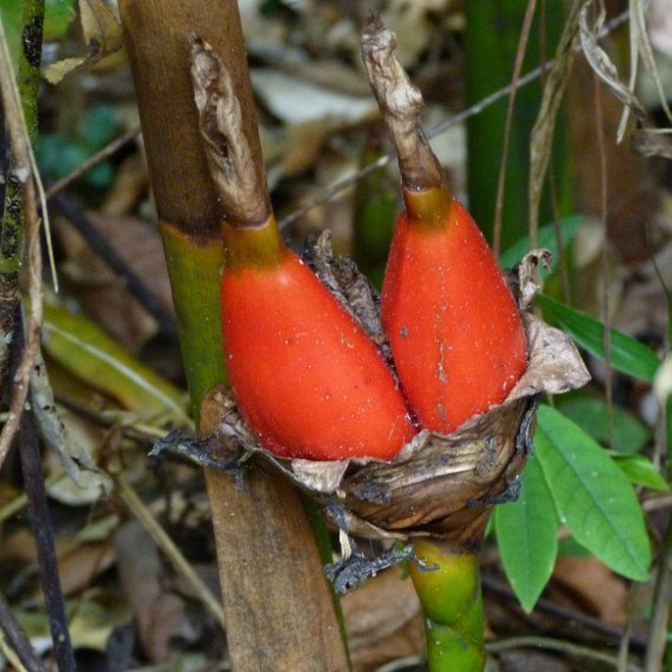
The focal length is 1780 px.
So how far away from us is the green leaf seen at (592, 495) in this picture? Roughly is fine. -> Roughly 504 mm from the viewpoint.
Is the distance from the camera to the thin brown twig seen at (435, 130) greater than the distance to the brown dried husk seen at (431, 459)? -> Yes
From where this photo was taken, how far away is the point at (498, 403)? Roughly is fine. -> I'd say 387 mm.
Give me the range from the camera to the point at (322, 369). Roughly is fine. -> It's about 378 mm away.
What distance is the red fruit seen at (448, 314) from the camera at? Roughly is fine. -> About 382 mm from the camera.
